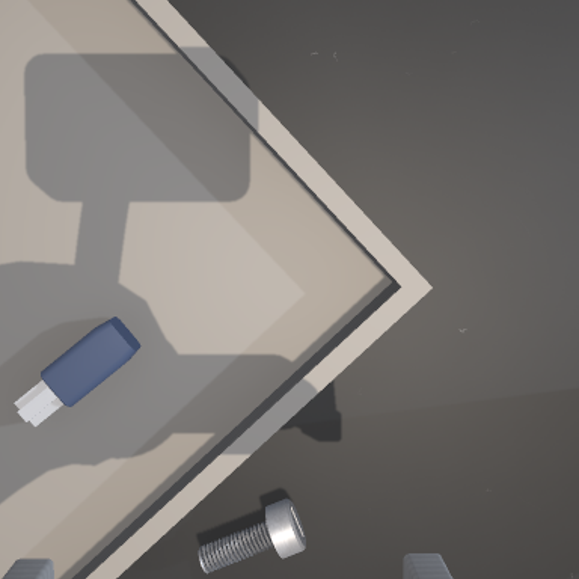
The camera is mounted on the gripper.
In the plane perpendicular to the gripper's axis, the tool must move to align with the spot at pixel (33, 353) by 7.9 centimetres to the left and 3.8 centimetres up.
With respect to the fingers, the tray at (61, 231) is located on the left.
Looking through the camera, the plug at (79, 370) is about 19.9 centimetres away.
